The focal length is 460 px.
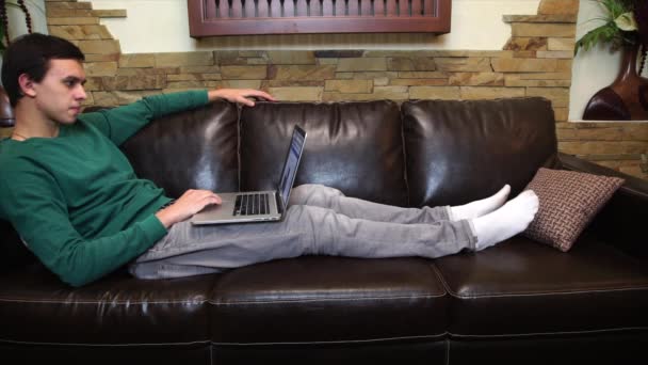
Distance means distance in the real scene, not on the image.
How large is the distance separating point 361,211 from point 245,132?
22.5 inches

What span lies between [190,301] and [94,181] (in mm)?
478

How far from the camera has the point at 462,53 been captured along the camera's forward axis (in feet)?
7.51

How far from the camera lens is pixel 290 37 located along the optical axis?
227 centimetres

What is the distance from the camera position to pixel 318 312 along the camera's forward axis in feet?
3.88

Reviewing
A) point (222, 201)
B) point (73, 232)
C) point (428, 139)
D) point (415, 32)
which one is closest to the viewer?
point (73, 232)

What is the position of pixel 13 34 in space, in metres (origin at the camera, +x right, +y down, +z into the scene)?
(-1.55, -0.74, 2.30)

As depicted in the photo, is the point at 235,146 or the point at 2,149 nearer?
the point at 2,149

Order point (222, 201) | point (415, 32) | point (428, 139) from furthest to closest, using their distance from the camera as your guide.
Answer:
point (415, 32) > point (428, 139) > point (222, 201)

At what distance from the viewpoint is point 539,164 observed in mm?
1762

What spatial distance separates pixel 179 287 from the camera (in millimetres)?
1221

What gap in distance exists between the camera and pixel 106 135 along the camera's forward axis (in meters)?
1.60

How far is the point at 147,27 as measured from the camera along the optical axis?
7.34 ft

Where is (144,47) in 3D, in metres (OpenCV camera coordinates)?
(-0.88, -0.66, 2.26)

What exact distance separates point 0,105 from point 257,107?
3.10 ft

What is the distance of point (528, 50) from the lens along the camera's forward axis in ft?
7.50

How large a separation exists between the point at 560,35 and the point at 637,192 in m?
1.16

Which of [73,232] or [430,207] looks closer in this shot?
[73,232]

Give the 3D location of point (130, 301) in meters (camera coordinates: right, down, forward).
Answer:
(-0.49, 0.30, 1.17)

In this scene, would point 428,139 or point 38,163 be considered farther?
point 428,139

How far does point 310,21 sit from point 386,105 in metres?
0.57

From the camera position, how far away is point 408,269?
1.29 metres

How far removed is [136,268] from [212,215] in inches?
9.9
